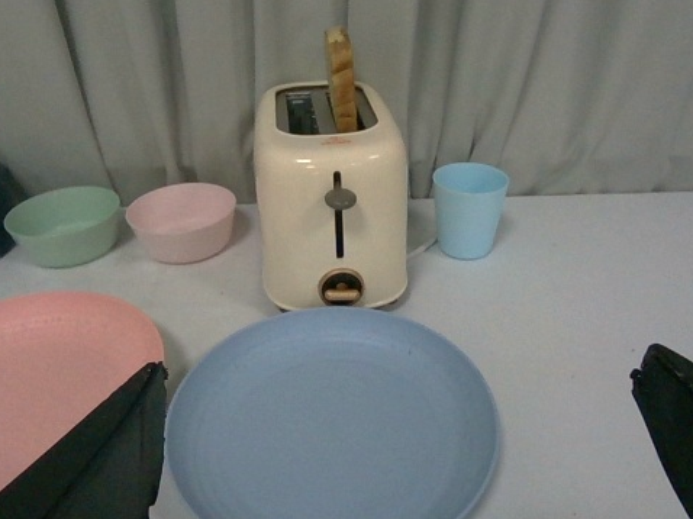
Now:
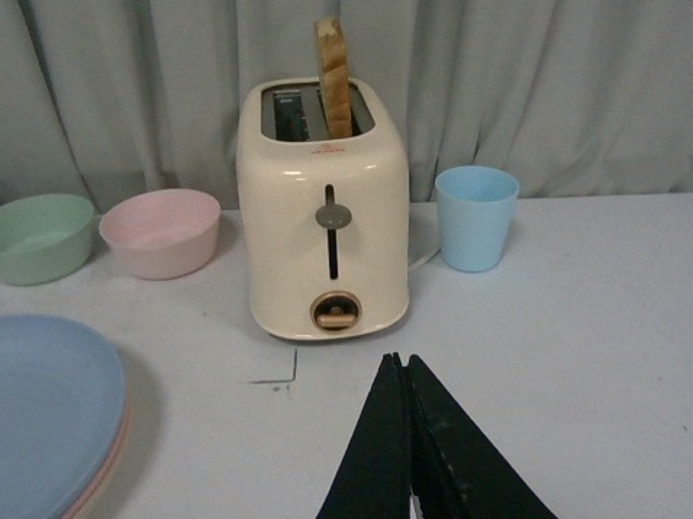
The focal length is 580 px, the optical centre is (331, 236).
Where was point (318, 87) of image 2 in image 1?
[326, 89]
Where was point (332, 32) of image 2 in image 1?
[341, 39]
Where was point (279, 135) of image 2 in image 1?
[291, 130]
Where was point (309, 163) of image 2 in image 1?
[319, 152]
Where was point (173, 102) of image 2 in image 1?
[194, 102]
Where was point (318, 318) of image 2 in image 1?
[325, 292]
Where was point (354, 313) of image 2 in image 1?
[358, 289]
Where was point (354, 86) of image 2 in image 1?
[359, 89]
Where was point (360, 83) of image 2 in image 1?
[365, 86]
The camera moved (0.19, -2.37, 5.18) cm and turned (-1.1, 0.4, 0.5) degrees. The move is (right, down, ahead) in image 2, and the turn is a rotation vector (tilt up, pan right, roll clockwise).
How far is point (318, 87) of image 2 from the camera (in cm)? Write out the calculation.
Same point in image 1: (326, 89)
Lens distortion: small
Corrected for the turn = (326, 89) rotated by (1.1, -0.4, -0.5) degrees = (321, 77)
Disparity in y = 77 - 87 = -10 px
Pixels from centre = 77 - 236 = -159 px
Depth = (focal length * move down - pixels from centre * move ahead) / disparity = (580 * (-2.37) - (-159) * 5.18) / (-10) = (-1374.6 - (-823.62)) / (-10) = -550.98 / (-10) = 55.1 cm
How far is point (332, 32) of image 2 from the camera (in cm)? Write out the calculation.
Same point in image 1: (341, 39)
Lens distortion: small
Corrected for the turn = (341, 39) rotated by (1.1, -0.4, -0.5) degrees = (335, 26)
Disparity in y = 26 - 32 = -6 px, too small to triangulate
Depth by eye ≈ 43.5 cm
